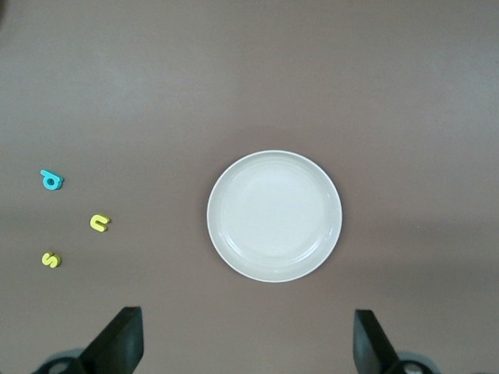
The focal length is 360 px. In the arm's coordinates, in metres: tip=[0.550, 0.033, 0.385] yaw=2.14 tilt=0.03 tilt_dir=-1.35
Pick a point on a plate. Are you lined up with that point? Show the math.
Plate: pixel (274, 210)
Going straight down, the gripper lands at: (272, 199)
Offset right in the image ≈ 0.002 m
Offset up in the image ≈ -0.017 m
Image right, in the arm's axes = (cos(yaw), sin(yaw)) = (cos(2.14), sin(2.14)) = (-0.539, 0.842)
Image up, in the arm's axes = (-sin(yaw), cos(yaw)) = (-0.842, -0.539)
Move = offset right × image right + offset up × image up = 0.002 × (-0.539, 0.842) + (-0.017) × (-0.842, -0.539) = (0.013, 0.011) m
Target = tip + move = (0.550, 0.033) + (0.013, 0.011) = (0.563, 0.044) m
Length of the move = √(0.013² + 0.011²) = 0.017 m
Lined up (within 0.02 m)? 0.017 < 0.02, so yes
